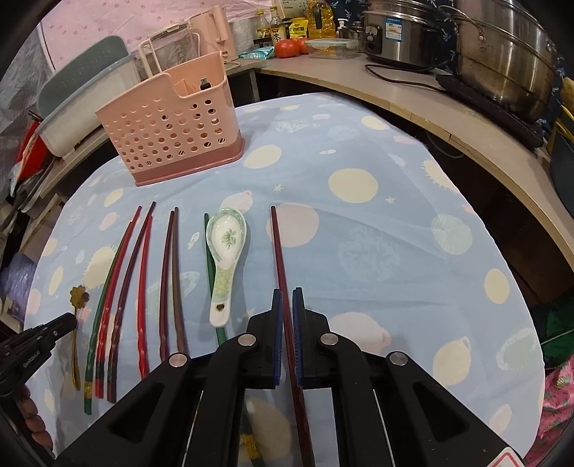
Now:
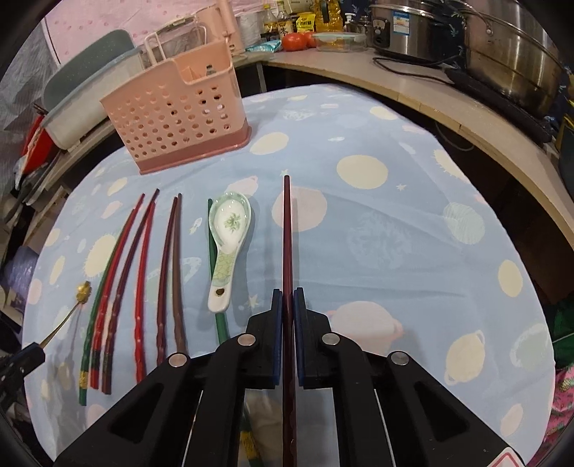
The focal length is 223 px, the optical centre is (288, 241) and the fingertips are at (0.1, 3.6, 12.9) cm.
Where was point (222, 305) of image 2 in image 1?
[222, 321]
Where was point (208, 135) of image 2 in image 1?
[203, 148]
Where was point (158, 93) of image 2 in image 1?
[153, 106]
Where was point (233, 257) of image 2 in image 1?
[231, 273]
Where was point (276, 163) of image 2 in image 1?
[269, 177]
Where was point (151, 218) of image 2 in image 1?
[149, 232]
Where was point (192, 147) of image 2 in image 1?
[186, 160]
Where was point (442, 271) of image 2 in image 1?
[429, 282]
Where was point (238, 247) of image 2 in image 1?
[235, 263]
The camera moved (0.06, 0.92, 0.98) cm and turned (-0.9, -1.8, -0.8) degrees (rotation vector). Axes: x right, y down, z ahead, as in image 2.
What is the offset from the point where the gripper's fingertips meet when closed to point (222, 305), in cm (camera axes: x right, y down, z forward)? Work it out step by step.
Same point in image 1: (222, 321)
Lens distortion: too large to triangulate
Depth by eye ≈ 11.4 cm
Right of the camera ≈ -3.6 cm
Down from the camera ≈ 3.5 cm
From the fingertips = (right, down, depth) - fingertips = (-3.6, 3.5, 11.4) - (0.1, 3.6, 12.9) = (-3.7, -0.1, -1.5) cm
Is that point where the fingertips would close? maybe
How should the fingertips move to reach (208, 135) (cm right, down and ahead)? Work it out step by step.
Same point in image 1: (203, 148)
Lens distortion: too large to triangulate
Depth by eye ≈ 24.9 cm
Right of the camera ≈ -10.2 cm
Down from the camera ≈ -13.6 cm
From the fingertips = (right, down, depth) - fingertips = (-10.2, -13.6, 24.9) - (0.1, 3.6, 12.9) = (-10.3, -17.2, 12.0) cm
Is that point where the fingertips would close? no
